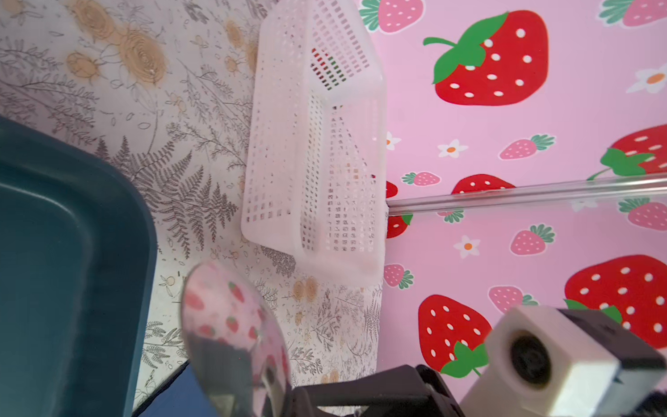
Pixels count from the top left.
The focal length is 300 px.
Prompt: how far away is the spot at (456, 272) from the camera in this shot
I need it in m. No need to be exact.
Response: 0.84 meters

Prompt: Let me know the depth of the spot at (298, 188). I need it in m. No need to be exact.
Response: 0.28 meters

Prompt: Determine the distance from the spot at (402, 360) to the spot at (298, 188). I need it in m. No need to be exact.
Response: 0.68 meters

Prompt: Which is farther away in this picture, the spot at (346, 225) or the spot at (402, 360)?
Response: the spot at (402, 360)

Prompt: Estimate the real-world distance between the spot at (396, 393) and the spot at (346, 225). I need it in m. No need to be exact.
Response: 0.36 meters

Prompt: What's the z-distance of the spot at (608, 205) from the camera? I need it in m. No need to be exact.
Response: 0.79 meters

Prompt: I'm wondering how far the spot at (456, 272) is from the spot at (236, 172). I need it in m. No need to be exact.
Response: 0.69 meters

